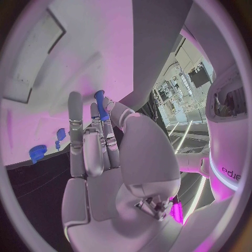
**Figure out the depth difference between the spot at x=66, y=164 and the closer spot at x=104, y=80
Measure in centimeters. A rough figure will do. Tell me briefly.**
Approximately 55 cm.

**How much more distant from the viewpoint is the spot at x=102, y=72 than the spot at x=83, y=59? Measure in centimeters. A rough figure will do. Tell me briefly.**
Just about 4 cm.

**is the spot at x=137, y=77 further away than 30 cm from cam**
nope

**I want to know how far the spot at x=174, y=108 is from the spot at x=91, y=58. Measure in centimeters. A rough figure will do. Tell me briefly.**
I'd say 404 cm.

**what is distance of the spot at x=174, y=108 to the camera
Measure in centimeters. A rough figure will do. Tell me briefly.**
About 306 cm.

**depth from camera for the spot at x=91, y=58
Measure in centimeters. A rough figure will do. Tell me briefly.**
Maybe 7 cm.

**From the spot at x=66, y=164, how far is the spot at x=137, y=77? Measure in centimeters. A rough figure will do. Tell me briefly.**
Best guess: 102 cm.

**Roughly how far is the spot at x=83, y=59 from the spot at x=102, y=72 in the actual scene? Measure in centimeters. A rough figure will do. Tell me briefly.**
It comes to 4 cm.

